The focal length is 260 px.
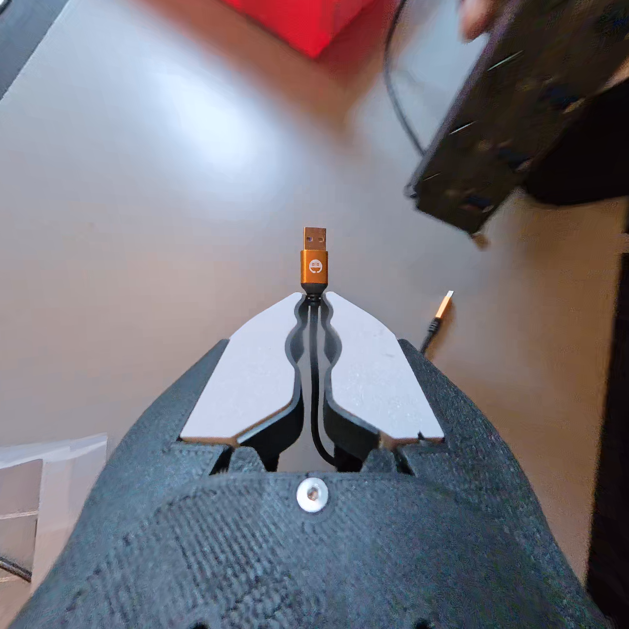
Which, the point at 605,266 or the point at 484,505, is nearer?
the point at 484,505

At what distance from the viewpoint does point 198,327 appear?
202 mm

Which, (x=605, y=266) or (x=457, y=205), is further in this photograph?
(x=605, y=266)

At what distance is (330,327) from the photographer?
10.2 centimetres

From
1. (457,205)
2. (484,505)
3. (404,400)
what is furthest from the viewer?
(457,205)

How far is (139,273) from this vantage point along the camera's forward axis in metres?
0.20

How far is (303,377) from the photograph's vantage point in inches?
8.04

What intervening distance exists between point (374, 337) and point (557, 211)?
0.28 m

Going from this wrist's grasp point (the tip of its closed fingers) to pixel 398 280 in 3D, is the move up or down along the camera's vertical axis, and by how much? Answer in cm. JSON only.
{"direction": "up", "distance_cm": 2.0}

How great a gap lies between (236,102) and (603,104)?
33.6 cm

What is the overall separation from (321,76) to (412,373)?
30.0 centimetres

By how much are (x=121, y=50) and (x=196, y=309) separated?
9.71 inches

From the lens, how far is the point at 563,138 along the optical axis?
24.2 cm

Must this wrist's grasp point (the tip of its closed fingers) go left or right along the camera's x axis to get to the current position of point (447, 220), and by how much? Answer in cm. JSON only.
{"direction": "right", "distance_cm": 7.5}

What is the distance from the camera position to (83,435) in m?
0.18

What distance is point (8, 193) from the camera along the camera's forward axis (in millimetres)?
204

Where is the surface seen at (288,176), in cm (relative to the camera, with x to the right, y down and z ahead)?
(-2.3, -12.1, 23.1)

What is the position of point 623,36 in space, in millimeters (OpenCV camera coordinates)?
(108, -97, 92)

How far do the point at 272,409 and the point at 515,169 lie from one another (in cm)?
15.2

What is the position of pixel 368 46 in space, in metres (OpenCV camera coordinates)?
(0.054, -0.268, 0.264)

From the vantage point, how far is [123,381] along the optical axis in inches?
7.47

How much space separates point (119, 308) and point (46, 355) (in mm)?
56

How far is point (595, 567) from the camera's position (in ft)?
0.73

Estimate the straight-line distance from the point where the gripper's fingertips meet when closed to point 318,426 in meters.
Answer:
0.11

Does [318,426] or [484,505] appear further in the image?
[318,426]

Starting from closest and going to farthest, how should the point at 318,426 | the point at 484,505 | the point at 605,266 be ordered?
the point at 484,505 < the point at 318,426 < the point at 605,266

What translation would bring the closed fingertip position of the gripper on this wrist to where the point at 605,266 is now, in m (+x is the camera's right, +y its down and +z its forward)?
(0.274, -0.036, 0.104)
